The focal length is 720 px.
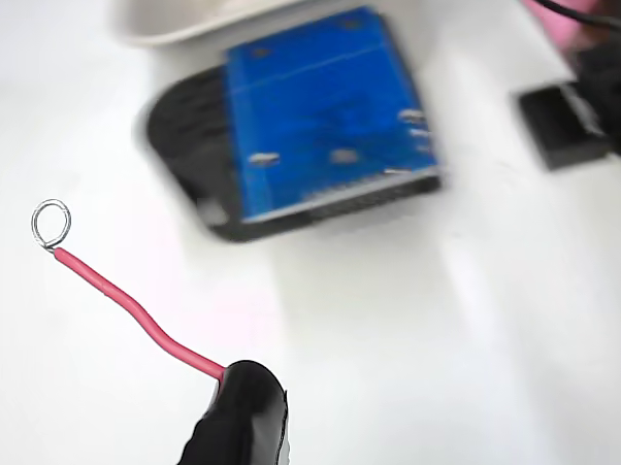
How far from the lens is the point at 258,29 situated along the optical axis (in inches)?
14.19

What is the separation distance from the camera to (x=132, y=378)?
0.35m

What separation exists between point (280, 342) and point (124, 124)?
21.6cm

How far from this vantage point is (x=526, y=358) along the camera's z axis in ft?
0.99

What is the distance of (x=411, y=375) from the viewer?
1.028 ft

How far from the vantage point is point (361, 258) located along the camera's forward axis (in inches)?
14.06

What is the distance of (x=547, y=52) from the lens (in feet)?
1.33

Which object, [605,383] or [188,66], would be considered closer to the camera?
[605,383]

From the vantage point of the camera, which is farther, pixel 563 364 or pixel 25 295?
pixel 25 295

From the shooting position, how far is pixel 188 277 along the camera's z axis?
381mm

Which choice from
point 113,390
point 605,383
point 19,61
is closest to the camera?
point 605,383

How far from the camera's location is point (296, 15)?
35.9 centimetres

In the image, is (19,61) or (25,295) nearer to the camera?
(25,295)

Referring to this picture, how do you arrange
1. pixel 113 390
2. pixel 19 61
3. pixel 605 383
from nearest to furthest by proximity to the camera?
1. pixel 605 383
2. pixel 113 390
3. pixel 19 61

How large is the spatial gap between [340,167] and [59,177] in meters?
0.25

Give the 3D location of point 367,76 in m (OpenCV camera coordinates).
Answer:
(0.026, -0.072, 0.321)

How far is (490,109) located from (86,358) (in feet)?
0.88

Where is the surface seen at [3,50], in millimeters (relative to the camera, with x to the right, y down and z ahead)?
(-302, -178, 609)

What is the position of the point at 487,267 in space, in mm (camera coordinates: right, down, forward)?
(85, 17, 333)

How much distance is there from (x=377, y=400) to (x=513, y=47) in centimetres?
23.7

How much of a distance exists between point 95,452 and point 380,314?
6.39 inches

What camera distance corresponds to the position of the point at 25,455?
34.3 centimetres

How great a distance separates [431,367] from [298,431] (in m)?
0.07
